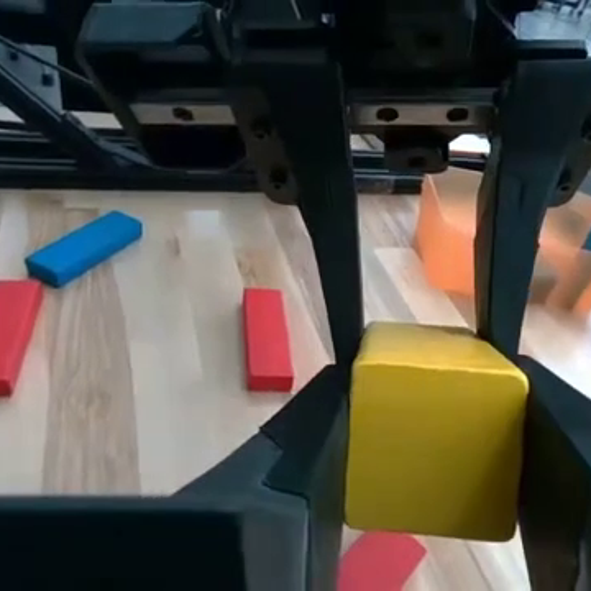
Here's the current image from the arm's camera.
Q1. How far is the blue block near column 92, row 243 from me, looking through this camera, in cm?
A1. 40.3 cm

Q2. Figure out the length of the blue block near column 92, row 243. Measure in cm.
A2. 9.4 cm

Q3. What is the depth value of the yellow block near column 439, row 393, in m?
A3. 0.088 m

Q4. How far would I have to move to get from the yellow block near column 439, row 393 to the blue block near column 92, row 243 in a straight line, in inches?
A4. 15.2 in

